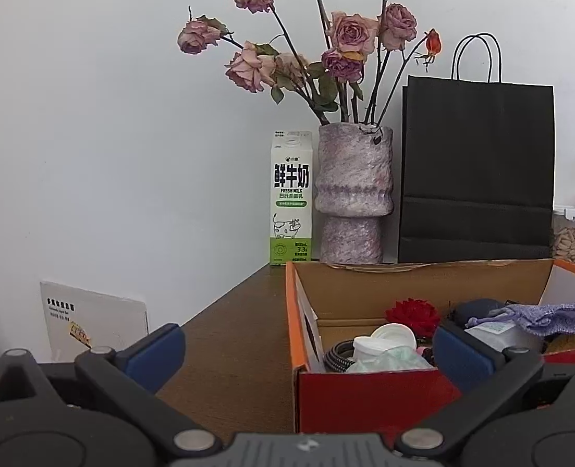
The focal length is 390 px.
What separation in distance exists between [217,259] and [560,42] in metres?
0.848

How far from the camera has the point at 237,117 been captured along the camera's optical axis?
766 millimetres

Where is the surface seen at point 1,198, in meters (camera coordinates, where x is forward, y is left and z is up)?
(1.026, 0.943, 0.112)

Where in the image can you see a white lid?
(382, 341)

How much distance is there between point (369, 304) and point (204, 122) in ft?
1.838

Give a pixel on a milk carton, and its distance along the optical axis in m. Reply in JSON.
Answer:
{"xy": [291, 199], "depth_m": 0.658}

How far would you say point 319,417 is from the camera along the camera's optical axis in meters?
0.176

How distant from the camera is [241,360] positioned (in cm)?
33.0

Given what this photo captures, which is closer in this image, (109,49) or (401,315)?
(401,315)

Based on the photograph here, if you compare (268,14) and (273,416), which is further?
(268,14)

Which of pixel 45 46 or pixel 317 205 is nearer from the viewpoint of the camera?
pixel 317 205

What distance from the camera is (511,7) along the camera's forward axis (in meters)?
0.574

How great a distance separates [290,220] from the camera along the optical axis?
66.3cm

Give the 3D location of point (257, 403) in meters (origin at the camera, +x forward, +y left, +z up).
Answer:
(0.264, 0.023, -0.123)

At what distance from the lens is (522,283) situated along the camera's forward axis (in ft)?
1.312

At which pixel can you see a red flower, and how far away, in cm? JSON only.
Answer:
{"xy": [411, 315], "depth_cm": 35.5}

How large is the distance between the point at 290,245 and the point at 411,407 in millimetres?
503

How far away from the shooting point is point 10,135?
97.8 cm

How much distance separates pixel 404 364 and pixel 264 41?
699 mm

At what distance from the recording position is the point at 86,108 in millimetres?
874

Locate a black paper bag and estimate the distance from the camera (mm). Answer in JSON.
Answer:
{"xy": [477, 173], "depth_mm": 557}
